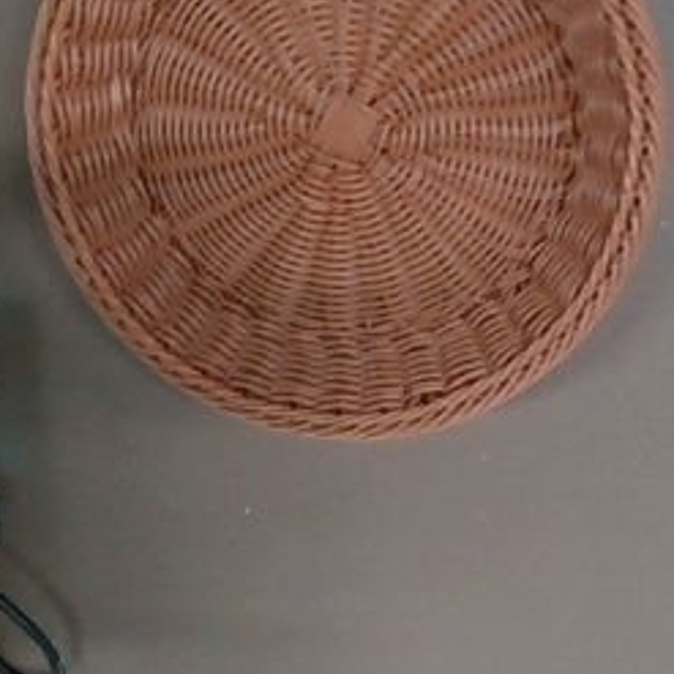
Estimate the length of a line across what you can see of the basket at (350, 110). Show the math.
Real span ≈ 29.2 cm
Opposite edges: (28, 113), (664, 113)
Apparent span = 664 - 28 = 636 px
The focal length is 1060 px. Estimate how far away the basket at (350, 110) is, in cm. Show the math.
Depth = focal length × real span / apparent span = 1060 × 29.2 / 636 = 48.7 cm
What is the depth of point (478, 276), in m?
0.54
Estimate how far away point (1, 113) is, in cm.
55.3
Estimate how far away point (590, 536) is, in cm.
59.7
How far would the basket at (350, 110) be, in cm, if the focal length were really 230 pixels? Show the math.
Depth = focal length × real span / apparent span = 230 × 29.2 / 636 = 10.6 cm
